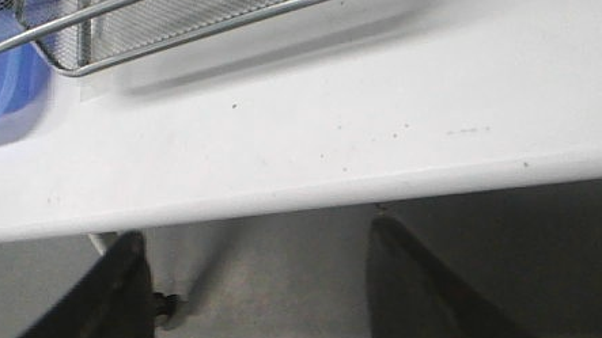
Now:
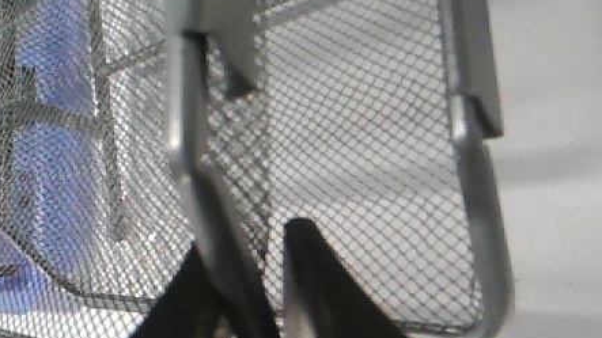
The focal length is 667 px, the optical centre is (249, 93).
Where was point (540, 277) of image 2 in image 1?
[376, 6]
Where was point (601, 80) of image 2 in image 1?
out of view
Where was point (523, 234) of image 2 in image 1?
out of view
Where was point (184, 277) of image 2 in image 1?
on the gripper
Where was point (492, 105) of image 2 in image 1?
out of view
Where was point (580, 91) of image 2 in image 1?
out of view
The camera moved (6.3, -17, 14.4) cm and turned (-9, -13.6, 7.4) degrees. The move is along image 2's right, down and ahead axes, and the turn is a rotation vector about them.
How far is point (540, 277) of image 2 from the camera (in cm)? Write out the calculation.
In image 1: (376, 6)
Lens distortion: small
With the camera's turn undone = (376, 6) rotated by (9, 13.6, -7.4) degrees = (538, -144)
Shift in y = -144 − 277 = -421 px
Pixels from centre = -144 − 93 = -237 px
Depth = (focal length × move down − pixels from centre × move ahead) ÷ shift = (667 × (-17) − (-237) × 14.4) ÷ (-421) = (-11339 − (-3412.8)) ÷ (-421) = -7926.2 ÷ (-421) = 18.8 cm
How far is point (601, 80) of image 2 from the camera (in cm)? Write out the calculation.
In image 1: out of view, so can't triangulate
Estimated depth ≈ 18.1 cm
